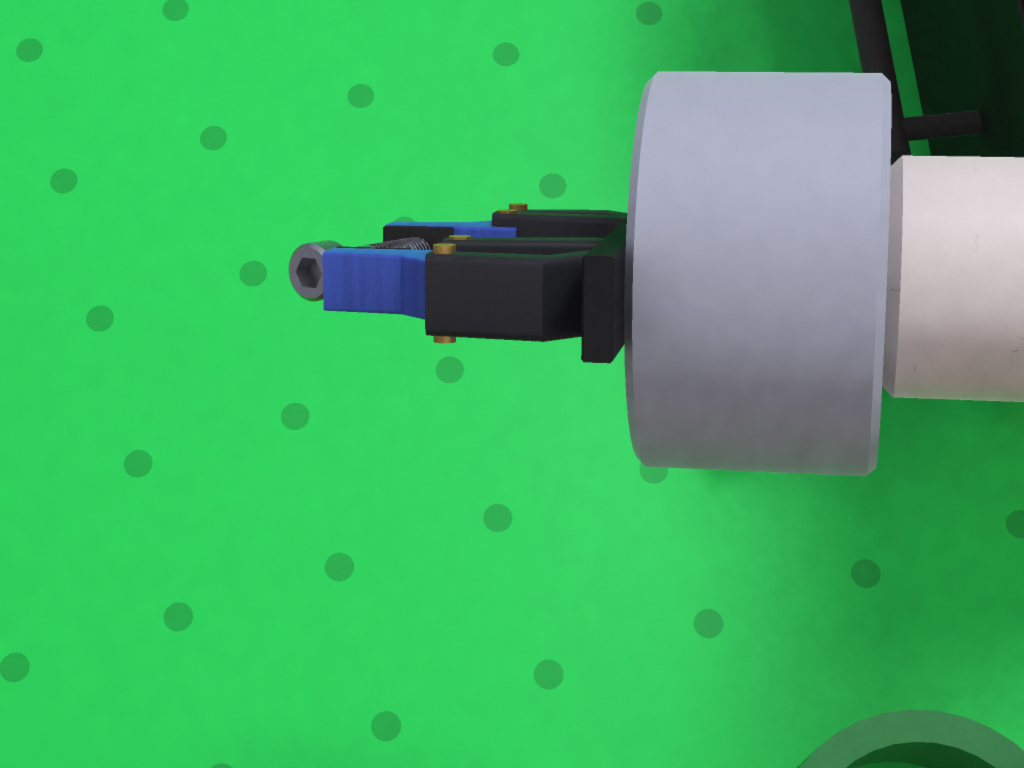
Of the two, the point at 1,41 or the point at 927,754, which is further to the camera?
the point at 1,41

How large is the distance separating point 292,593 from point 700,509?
0.146m

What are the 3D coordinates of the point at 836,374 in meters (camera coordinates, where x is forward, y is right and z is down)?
(0.356, 0.062, -0.002)

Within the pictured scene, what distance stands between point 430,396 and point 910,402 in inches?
6.78

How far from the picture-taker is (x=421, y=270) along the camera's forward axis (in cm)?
36.8

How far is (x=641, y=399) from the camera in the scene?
0.367 metres

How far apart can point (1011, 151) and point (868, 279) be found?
267mm

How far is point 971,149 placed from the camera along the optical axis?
639 millimetres

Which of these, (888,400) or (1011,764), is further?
(888,400)

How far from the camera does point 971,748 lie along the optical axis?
58.2 cm

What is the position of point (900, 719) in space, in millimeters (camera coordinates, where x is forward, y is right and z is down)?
(585, 122, 105)

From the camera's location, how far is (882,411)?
668 mm

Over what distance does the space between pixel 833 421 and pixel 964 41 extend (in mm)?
311

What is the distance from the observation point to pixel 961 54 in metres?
0.639

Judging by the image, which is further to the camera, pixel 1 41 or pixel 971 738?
pixel 1 41

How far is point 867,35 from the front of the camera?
2.078 feet

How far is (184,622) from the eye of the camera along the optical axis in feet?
2.118

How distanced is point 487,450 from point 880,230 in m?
0.329

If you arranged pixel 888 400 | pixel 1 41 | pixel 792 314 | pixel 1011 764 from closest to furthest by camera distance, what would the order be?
pixel 792 314
pixel 1011 764
pixel 888 400
pixel 1 41

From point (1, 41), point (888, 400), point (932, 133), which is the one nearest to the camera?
point (932, 133)

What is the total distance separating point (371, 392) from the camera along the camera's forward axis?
0.672 metres

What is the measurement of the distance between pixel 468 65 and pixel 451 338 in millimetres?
368

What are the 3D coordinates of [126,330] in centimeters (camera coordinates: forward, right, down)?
(68.1, -14.1, -2.0)
